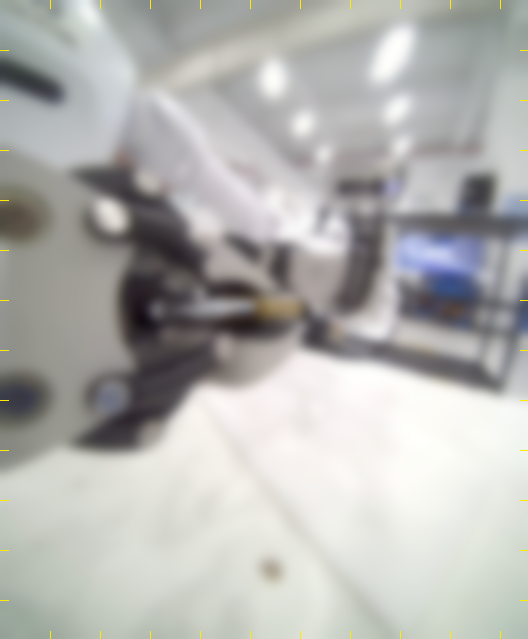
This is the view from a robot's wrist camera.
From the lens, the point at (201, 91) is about three hundred forty centimetres away.
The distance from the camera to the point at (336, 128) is four hundred two centimetres.
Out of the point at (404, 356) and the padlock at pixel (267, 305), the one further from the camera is the point at (404, 356).
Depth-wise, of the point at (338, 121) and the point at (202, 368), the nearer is the point at (202, 368).
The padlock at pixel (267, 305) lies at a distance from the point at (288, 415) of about twenty-four centimetres.
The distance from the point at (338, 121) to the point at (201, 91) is two hundred twenty-one centimetres.
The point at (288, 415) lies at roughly thirty-one centimetres from the camera.
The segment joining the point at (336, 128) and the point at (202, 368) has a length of five hundred nineteen centimetres.
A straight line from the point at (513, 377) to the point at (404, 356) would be two hundred forty-two centimetres long.
